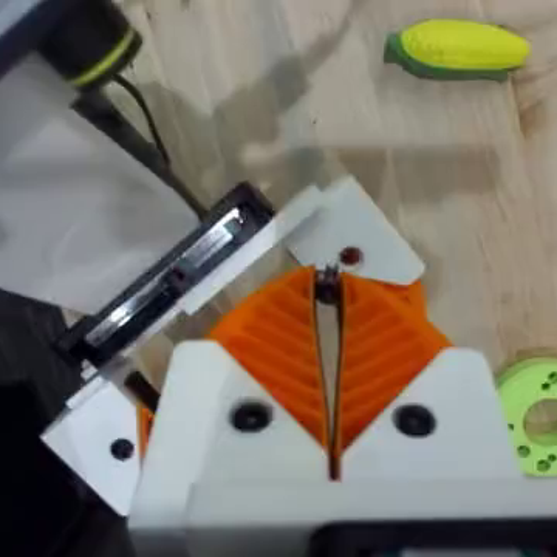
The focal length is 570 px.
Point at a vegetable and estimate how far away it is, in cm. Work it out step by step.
Location: (457, 47)
Edge pixels: (384, 47), (529, 51)
Apparent size = √((529 - 384)² + (51 - 47)²) = 145 px
Physical size ≈ 9.4 cm
Distance = focal length × physical size / apparent size = 570 × 9.4 / 145 = 37.0 cm
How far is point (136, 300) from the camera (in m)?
0.220
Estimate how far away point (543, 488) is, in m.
0.098
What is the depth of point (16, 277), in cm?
17.3
